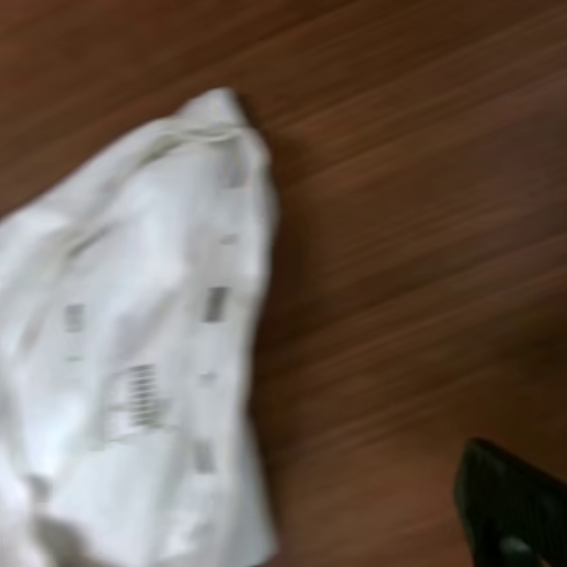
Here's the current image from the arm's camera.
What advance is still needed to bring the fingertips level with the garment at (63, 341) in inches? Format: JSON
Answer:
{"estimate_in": 4.5}
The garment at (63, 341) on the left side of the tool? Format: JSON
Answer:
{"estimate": true}
